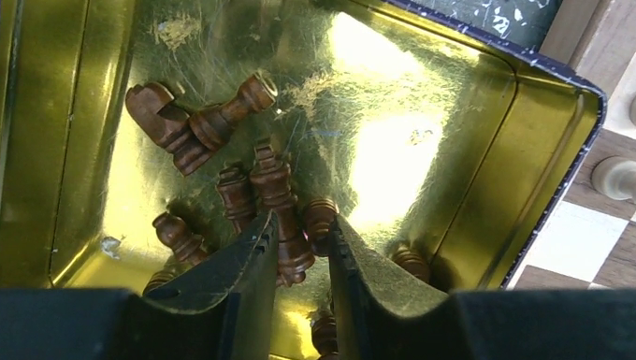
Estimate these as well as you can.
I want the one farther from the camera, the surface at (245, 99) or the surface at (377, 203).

surface at (377, 203)

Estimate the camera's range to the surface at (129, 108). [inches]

5.8

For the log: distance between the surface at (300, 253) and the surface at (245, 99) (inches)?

2.6

